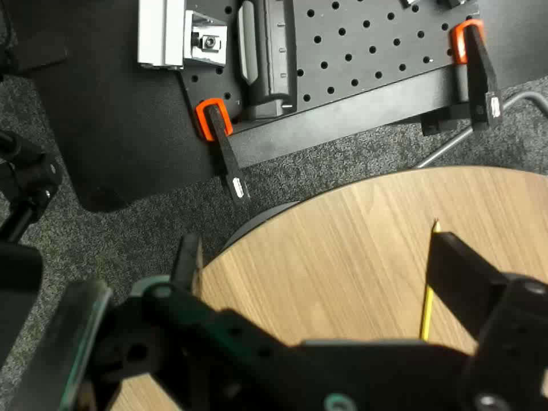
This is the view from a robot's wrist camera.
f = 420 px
pixel (543, 41) to the pencil at (427, 311) straight line = 34cm
pixel (362, 371) depth = 9cm
measured depth of the pencil at (427, 311) = 54cm
